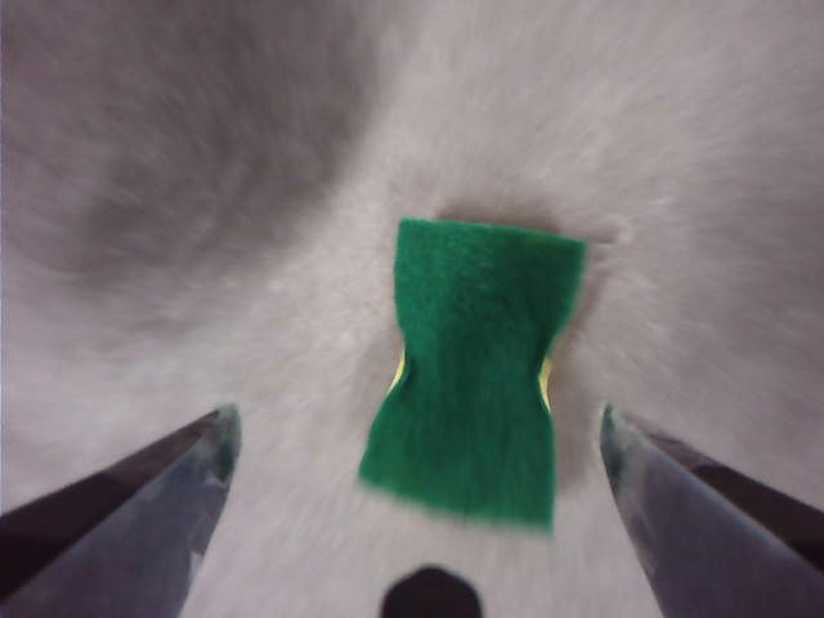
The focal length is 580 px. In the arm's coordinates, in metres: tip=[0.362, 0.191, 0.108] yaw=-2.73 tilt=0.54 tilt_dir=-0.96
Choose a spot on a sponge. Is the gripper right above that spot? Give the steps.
Sponge: pixel (461, 443)
Where the gripper would land: (443, 413)
Offset right in the image ≈ 0.007 m
Offset up in the image ≈ -0.009 m
Image right, in the arm's axes = (cos(yaw), sin(yaw)) = (cos(-2.73), sin(-2.73)) = (-0.916, -0.400)
Image up, in the arm's axes = (-sin(yaw), cos(yaw)) = (0.400, -0.916)
Move = offset right * image right + offset up * image up = 0.007 * (-0.916, -0.400) + (-0.009) * (0.400, -0.916) = (-0.010, 0.005) m
Target = tip + move = (0.362, 0.191) + (-0.010, 0.005) = (0.352, 0.196) m
Distance to move = sqrt((-0.010)^2 + 0.005^2) = 0.011 m
Lined up (within 0.02 m)? 0.011 < 0.02, so yes
